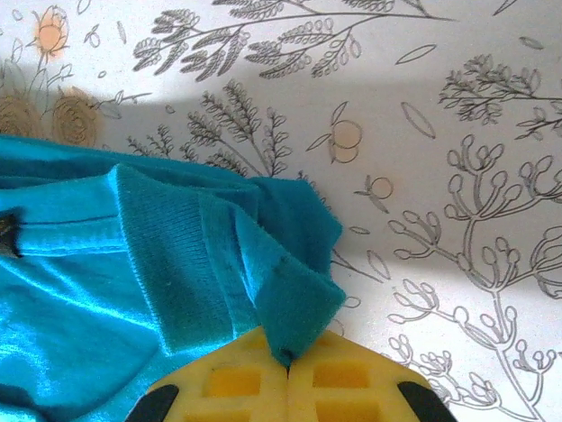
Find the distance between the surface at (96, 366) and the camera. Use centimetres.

The depth of the surface at (96, 366) is 13.2 centimetres.

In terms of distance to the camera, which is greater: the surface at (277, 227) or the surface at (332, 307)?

For the surface at (277, 227) versus the surface at (332, 307), the deeper object is the surface at (277, 227).

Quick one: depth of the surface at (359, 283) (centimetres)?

Seen from the camera, the surface at (359, 283) lies at a depth of 12.1 centimetres.

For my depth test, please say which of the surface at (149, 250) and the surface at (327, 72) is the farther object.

Of the surface at (149, 250) and the surface at (327, 72), the more remote from the camera is the surface at (327, 72).

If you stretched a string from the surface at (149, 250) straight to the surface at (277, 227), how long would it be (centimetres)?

The Euclidean distance from the surface at (149, 250) to the surface at (277, 227) measures 4.1 centimetres.

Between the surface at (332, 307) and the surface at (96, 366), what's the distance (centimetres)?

The surface at (332, 307) and the surface at (96, 366) are 10.4 centimetres apart.

